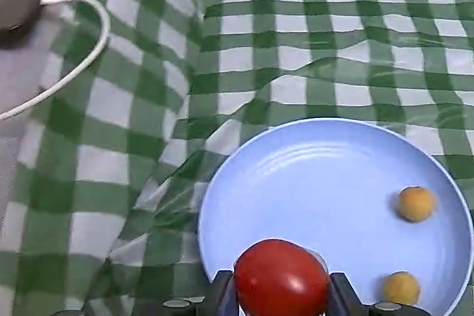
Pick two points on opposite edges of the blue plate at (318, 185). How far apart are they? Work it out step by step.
Actual span ≈ 19.9 cm
Opposite edges: (209, 185), (473, 237)
Span in pixels = √((473 - 209)² + (237 - 185)²) = 269 px
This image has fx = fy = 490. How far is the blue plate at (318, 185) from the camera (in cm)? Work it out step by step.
Depth = focal length · actual span / span in pixels = 490 · 19.9 / 269 = 36.2 cm
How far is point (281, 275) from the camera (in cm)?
13.9
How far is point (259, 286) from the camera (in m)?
0.14
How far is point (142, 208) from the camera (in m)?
0.36
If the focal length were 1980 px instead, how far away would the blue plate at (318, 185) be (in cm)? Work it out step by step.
Depth = focal length · actual span / span in pixels = 1980 · 19.9 / 269 = 146.5 cm
